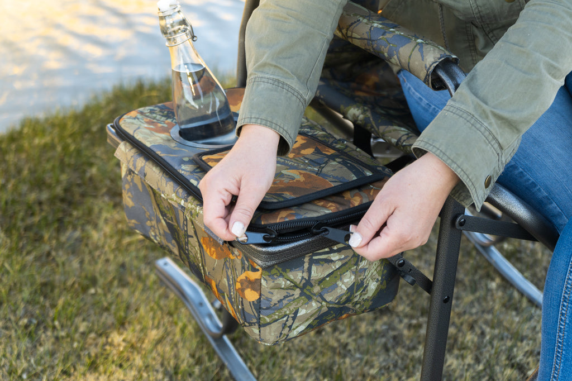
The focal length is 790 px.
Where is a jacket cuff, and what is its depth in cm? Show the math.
Position in the image: (466, 152)
Endpoints: (437, 115), (492, 187)
Apparent size = sqrt((492 - 437)^2 + (187 - 115)^2) = 91 px
Actual size ≈ 9.9 cm
Depth = focal length * actual size / apparent size = 790 * 9.9 / 91 = 85.9 cm
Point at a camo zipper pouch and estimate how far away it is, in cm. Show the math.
Position in the image: (284, 235)
Endpoints: (110, 141), (394, 294)
Apparent size = sqrt((394 - 110)^2 + (294 - 141)^2) = 323 px
Actual size ≈ 40.3 cm
Depth = focal length * actual size / apparent size = 790 * 40.3 / 323 = 98.6 cm
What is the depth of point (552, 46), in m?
0.875
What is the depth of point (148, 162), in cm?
105.7
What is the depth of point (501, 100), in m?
0.867
